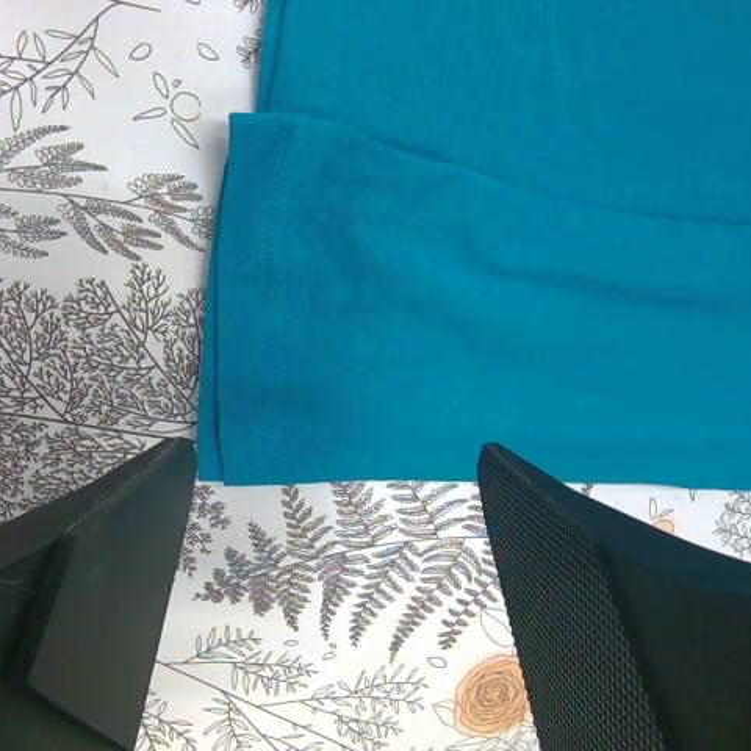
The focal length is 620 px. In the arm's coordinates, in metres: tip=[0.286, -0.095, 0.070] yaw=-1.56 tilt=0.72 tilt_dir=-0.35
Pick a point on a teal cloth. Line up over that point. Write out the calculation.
Teal cloth: at (542, 227)
Where the gripper would land: (285, 401)
Error right in the picture ≈ 0.090 m
Error up in the picture ≈ 0.056 m
Picture right, in the arm's axes = (cos(yaw), sin(yaw)) = (cos(-1.56), sin(-1.56)) = (0.011, -1.000)
Picture up, in the arm's axes = (-sin(yaw), cos(yaw)) = (1.000, 0.011)
Move = error right × picture right + error up × picture up = 0.090 × (0.011, -1.000) + 0.056 × (1.000, 0.011) = (0.057, -0.089) m
Goal = tip + move = (0.286, -0.095) + (0.057, -0.089) = (0.343, -0.184) m
Distance to move = √(0.057² + (-0.089)²) = 0.106 m
Lined up to begin with (within 0.02 m)? 0.106 ≥ 0.02, so no
